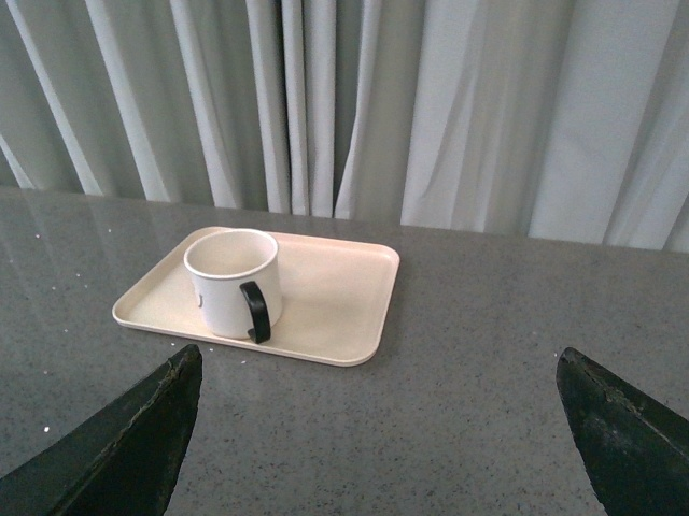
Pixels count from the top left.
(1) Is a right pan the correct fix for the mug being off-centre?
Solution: no
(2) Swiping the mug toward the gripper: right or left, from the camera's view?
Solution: right
